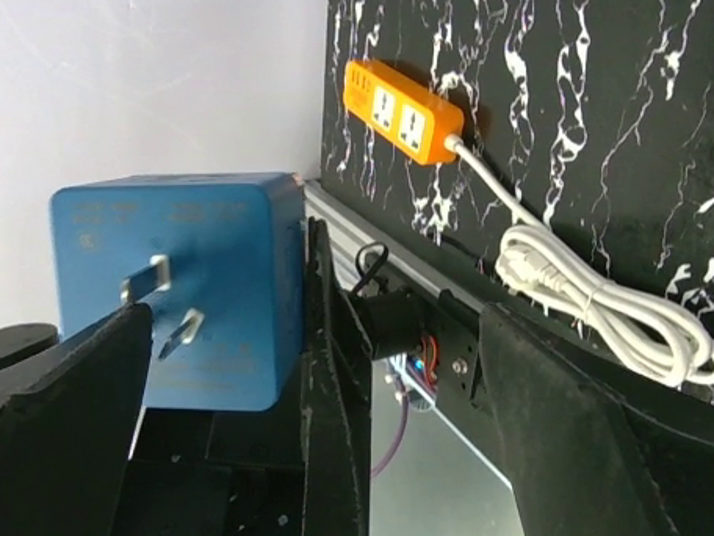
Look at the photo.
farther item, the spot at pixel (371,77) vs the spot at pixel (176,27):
The spot at pixel (176,27).
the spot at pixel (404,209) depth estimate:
63 centimeters.
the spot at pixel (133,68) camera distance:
68 centimeters.
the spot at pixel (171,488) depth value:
22 centimeters.
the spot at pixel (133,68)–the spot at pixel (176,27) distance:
7 centimeters.
